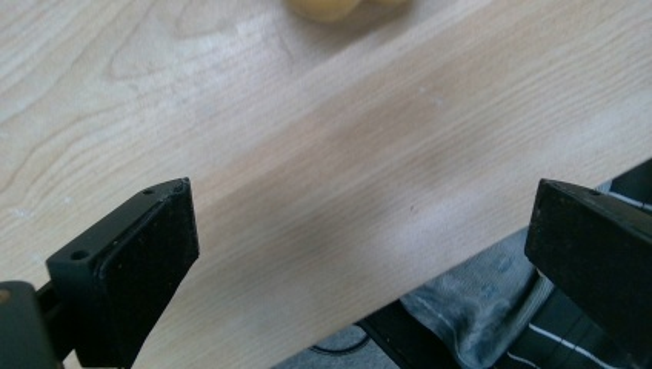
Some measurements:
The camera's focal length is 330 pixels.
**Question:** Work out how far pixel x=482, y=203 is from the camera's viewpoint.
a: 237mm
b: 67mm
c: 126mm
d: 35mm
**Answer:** c

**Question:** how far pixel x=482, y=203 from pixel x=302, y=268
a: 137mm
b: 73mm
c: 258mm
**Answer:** b

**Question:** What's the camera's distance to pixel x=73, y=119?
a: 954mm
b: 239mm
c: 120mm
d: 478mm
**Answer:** c

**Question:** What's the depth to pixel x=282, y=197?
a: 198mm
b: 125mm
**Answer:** b

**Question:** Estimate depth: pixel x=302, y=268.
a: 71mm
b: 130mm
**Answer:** b

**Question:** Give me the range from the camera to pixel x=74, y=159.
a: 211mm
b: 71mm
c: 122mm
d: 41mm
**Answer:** c

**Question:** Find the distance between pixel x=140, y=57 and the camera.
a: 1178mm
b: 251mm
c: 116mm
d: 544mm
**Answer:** c

